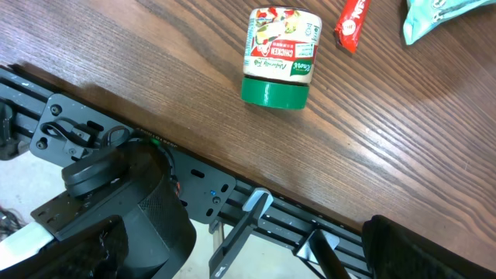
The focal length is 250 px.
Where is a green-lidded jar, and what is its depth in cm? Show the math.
Position in the image: (284, 27)
Edges: (244, 52), (314, 61)
Apparent size = √((314 − 244)² + (61 − 52)²) = 71 px
Actual size ≈ 6.3 cm
Distance from the camera = focal length × actual size ÷ apparent size = 250 × 6.3 ÷ 71 = 22.2 cm
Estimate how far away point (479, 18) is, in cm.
30.0
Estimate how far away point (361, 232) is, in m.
0.372
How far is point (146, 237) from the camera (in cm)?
13.4
